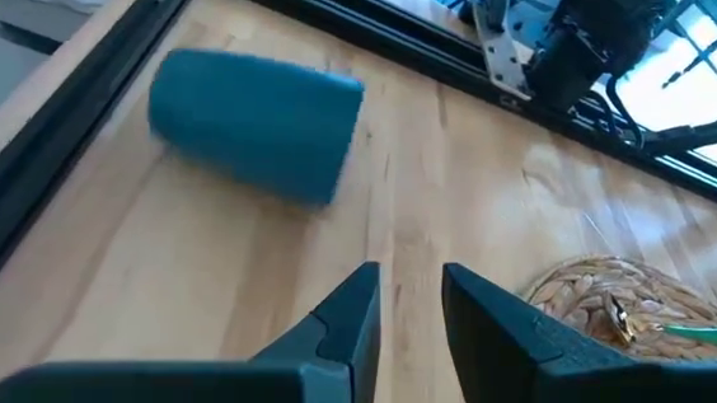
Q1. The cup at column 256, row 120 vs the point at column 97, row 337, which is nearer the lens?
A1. the point at column 97, row 337

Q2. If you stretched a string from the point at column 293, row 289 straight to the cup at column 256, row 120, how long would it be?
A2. 3.6 inches

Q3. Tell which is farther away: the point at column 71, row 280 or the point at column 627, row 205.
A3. the point at column 627, row 205

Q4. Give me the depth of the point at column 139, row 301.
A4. 7.5 inches

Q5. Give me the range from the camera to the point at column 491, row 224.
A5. 12.5 inches

